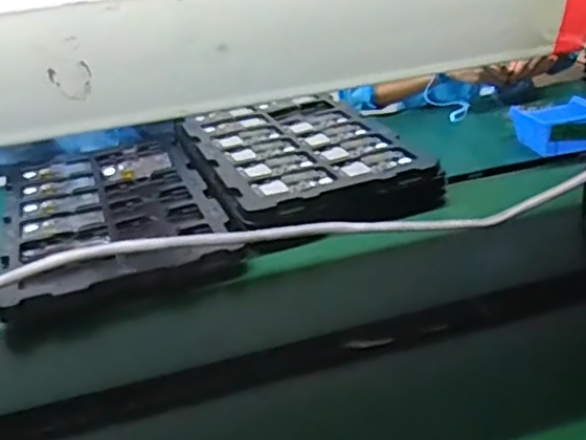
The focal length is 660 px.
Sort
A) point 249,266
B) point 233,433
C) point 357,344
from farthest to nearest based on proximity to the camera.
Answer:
point 249,266
point 357,344
point 233,433

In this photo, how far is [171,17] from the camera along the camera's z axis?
245 millimetres

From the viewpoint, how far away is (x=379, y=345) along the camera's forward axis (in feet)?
2.497

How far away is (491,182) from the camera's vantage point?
3.454 feet

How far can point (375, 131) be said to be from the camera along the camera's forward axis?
3.922ft

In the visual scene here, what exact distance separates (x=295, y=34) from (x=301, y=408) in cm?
52.3

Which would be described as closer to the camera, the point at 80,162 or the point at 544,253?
the point at 544,253

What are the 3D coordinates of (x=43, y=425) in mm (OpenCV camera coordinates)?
(-260, 214, 692)

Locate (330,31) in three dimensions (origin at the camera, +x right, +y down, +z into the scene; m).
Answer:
(0.015, -0.074, 0.263)

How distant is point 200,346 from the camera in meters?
0.945

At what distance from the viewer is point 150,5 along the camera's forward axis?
0.793 feet

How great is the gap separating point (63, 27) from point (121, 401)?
555 millimetres

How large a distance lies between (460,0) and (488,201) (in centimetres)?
77.3

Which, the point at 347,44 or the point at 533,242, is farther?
the point at 533,242

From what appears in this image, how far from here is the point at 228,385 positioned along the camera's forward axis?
733 mm

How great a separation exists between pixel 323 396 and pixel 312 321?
0.958 ft

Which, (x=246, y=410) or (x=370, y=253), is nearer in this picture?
(x=246, y=410)

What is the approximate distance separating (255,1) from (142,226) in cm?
82.5

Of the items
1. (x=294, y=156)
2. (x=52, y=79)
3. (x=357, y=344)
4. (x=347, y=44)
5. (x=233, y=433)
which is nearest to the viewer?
(x=52, y=79)

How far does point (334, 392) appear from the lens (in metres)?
0.716

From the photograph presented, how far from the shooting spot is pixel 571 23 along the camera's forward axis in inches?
11.55

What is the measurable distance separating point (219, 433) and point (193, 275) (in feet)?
0.788

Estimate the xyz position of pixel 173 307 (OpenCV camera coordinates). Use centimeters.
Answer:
(-16.3, 11.9, 90.3)
